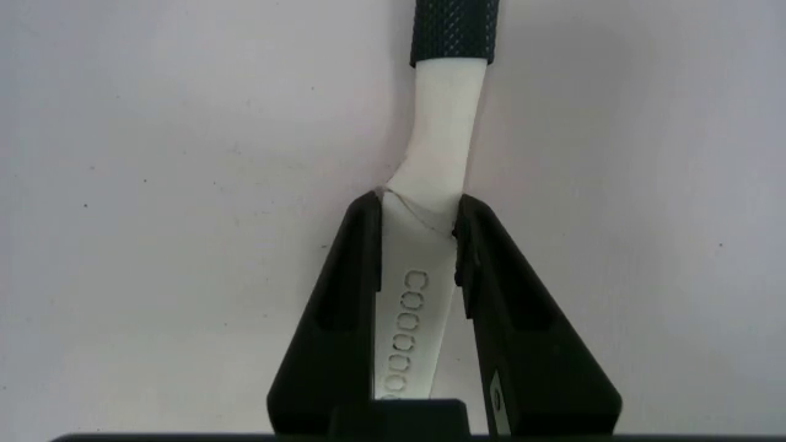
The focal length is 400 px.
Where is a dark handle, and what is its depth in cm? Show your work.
Position in the image: (455, 32)
Edge pixels: (413, 33), (495, 33)
Size in pixels = 495 − 413 = 82 px
Physical size ≈ 2.1 cm
Distance from the camera = focal length × physical size ÷ size in pixels = 400 × 2.1 ÷ 82 = 10.2 cm
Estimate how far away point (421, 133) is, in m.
0.107
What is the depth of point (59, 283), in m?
0.111
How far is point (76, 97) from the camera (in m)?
0.099
